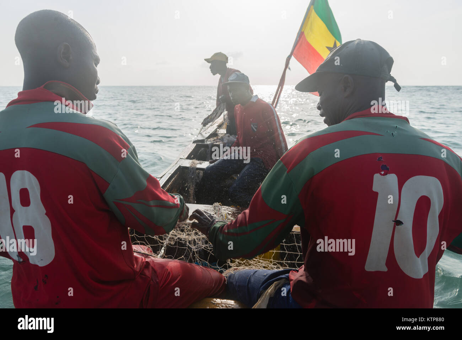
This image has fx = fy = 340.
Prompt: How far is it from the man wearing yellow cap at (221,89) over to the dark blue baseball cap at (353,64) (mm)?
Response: Looks like 2974 mm.

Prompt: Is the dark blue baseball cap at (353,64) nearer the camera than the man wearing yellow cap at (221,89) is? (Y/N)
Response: Y

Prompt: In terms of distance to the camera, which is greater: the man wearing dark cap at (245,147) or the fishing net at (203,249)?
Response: The man wearing dark cap is the farther one.

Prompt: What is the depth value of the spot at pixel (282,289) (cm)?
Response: Approximately 105.6 cm.

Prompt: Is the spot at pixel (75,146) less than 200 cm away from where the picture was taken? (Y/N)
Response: Y

